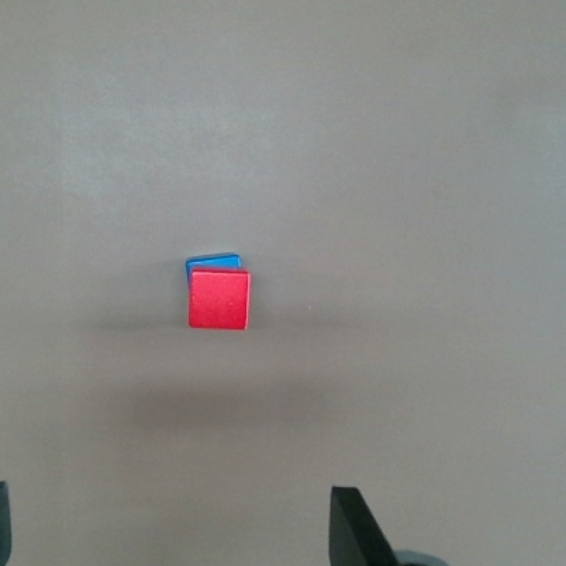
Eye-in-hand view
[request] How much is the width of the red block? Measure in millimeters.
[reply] About 50 mm across.
